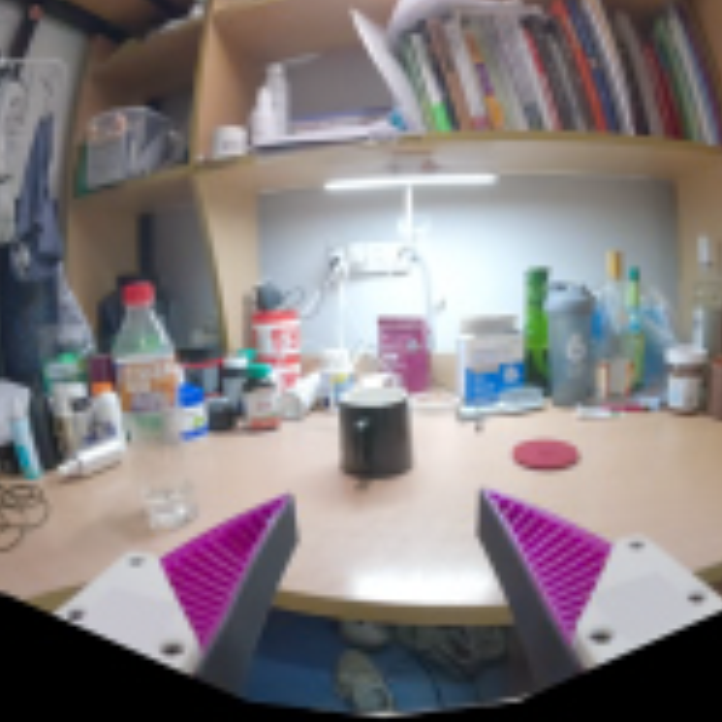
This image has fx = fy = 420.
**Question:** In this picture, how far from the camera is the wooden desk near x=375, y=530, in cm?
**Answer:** 40.3

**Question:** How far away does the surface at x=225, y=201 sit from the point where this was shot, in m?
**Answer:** 0.797

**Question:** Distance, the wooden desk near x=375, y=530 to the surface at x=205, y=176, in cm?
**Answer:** 67.5

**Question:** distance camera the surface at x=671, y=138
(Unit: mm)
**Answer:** 515

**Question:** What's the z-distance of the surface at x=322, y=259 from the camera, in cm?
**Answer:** 105.7

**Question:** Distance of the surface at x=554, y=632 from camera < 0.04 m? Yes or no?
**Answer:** no

